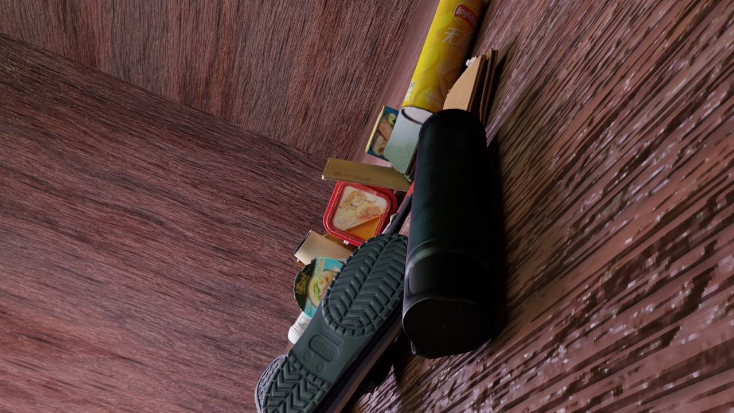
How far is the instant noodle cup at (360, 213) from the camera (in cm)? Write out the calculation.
Edges: (329, 200), (388, 223)
Real size parallel to the image plane ≈ 11.7 cm
Size in the image = √((388 − 329)² + (223 − 200)²) = 63 px
Focal length ≈ 530 px
Distance from the camera = focal length × real size / size in the image = 530 × 11.7 / 63 = 98.4 cm
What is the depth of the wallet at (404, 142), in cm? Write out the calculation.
Edges: (400, 111), (411, 181)
Real size parallel to the image plane ≈ 12.5 cm
Size in the image = √((411 − 400)² + (181 − 111)²) = 71 px
Distance from the camera = focal length × real size / size in the image = 530 × 12.5 / 71 = 93.3 cm
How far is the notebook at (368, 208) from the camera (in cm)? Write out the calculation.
Edges: (359, 162), (359, 245)
Real size parallel to the image plane ≈ 18.0 cm
Size in the image = 245 − 162 = 83 px
Distance from the camera = focal length × real size / size in the image = 530 × 18.0 / 83 = 114.9 cm
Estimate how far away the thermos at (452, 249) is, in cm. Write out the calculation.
Edges: (444, 109), (447, 355)
Real size parallel to the image plane ≈ 20.7 cm
Size in the image = √((447 − 444)² + (355 − 109)²) = 246 px
Distance from the camera = focal length × real size / size in the image = 530 × 20.7 / 246 = 44.6 cm
